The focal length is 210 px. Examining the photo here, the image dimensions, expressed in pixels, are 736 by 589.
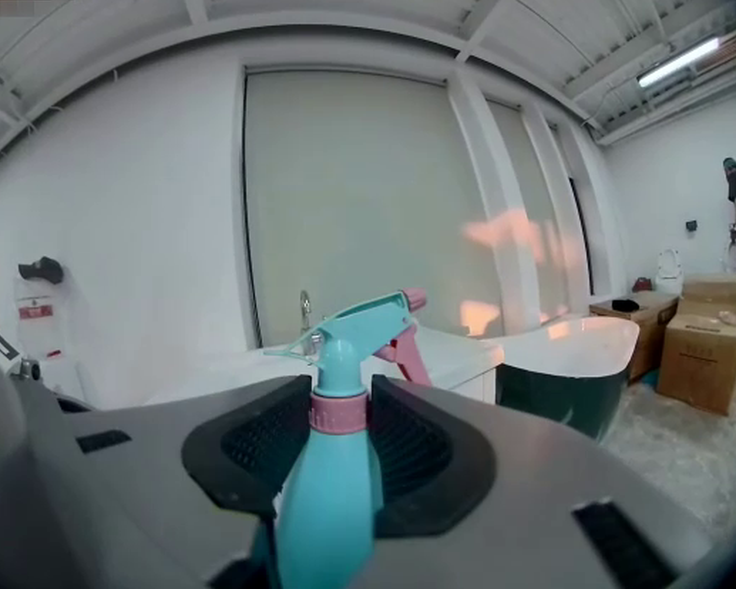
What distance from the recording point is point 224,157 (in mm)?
771

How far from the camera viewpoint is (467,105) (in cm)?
127.1

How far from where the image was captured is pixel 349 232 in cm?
111.9

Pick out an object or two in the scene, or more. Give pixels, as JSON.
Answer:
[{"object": "spray bottle", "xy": [323, 495]}]

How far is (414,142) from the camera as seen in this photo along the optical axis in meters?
1.256

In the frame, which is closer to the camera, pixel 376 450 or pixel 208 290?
pixel 376 450

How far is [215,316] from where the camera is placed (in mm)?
786

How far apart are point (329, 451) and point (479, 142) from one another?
1921mm

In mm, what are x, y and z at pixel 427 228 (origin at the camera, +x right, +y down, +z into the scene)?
(372, -400, 1264)

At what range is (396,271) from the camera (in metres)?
1.198

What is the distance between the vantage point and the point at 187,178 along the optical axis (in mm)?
722

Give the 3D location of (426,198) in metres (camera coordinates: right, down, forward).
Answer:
(0.379, -0.601, 1.266)

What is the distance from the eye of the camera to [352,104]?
1.125 meters

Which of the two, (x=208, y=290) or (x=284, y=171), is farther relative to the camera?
(x=284, y=171)

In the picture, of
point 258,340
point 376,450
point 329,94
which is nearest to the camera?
point 376,450

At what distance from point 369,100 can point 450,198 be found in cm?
90.5

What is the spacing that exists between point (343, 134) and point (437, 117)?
83.3 cm

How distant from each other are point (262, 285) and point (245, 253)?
0.179 meters
